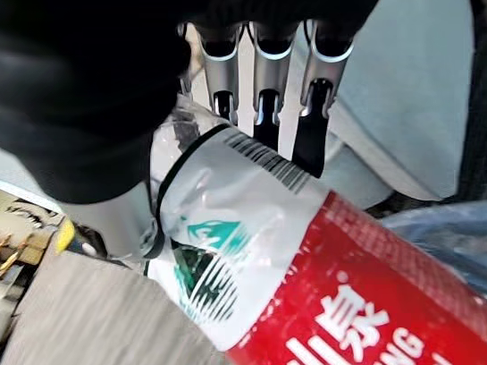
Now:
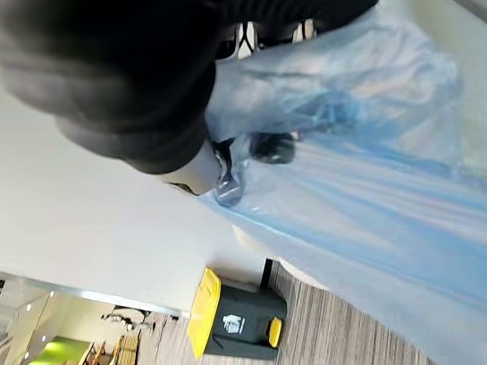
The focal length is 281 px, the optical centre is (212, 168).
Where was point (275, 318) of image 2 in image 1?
hidden
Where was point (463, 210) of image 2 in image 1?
out of view
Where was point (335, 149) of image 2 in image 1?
out of view
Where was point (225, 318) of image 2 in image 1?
hidden
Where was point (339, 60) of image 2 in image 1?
out of view
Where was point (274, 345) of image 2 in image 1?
hidden
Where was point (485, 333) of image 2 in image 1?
out of view
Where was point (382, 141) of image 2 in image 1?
out of view
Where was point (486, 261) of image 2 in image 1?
out of view
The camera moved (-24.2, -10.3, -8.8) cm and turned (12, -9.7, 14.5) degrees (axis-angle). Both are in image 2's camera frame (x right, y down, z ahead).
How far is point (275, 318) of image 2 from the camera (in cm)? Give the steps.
In image 1: hidden, so can't triangulate
Depth by eye ≈ 129.1 cm
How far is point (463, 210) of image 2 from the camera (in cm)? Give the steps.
In image 1: out of view, so can't triangulate
Depth by eye ≈ 13.6 cm
